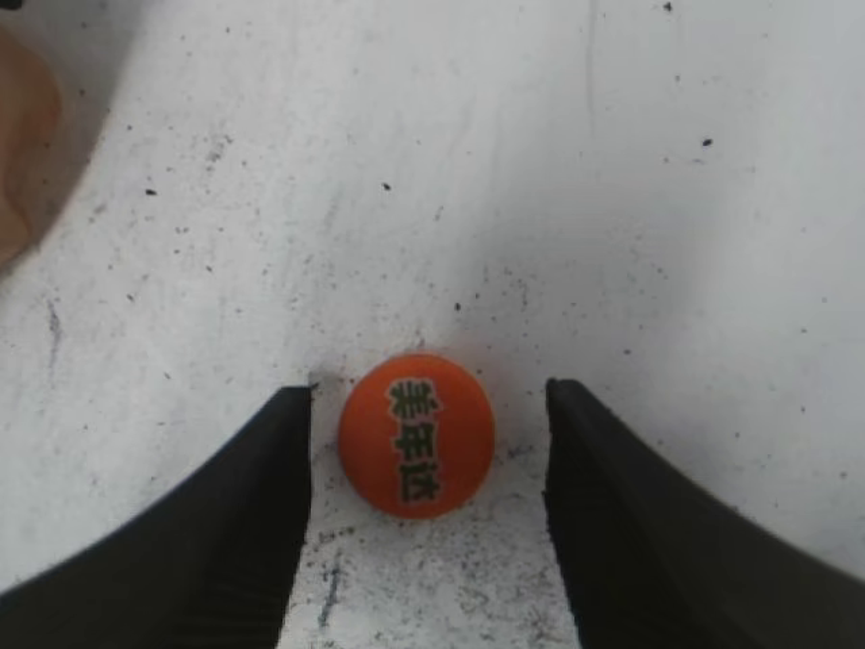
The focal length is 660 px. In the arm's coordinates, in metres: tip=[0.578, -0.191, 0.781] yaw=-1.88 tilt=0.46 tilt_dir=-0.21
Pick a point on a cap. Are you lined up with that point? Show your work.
Cap: pixel (415, 434)
Going straight down, the gripper lands at: (429, 438)
Gap right in the image ≈ -0.003 m
Gap up in the image ≈ 0.001 m
Image right, in the arm's axes = (cos(yaw), sin(yaw)) = (cos(-1.88), sin(-1.88)) = (-0.304, -0.953)
Image up, in the arm's axes = (-sin(yaw), cos(yaw)) = (0.953, -0.304)
Move = gap right × image right + gap up × image up = -0.003 × (-0.304, -0.953) + 0.001 × (0.953, -0.304) = (0.002, 0.003) m
Target = tip + move = (0.578, -0.191) + (0.002, 0.003) = (0.580, -0.188) m
Distance to move = √(0.002² + 0.003²) = 0.004 m
Lined up (within 0.02 m)? 0.004 < 0.02, so yes
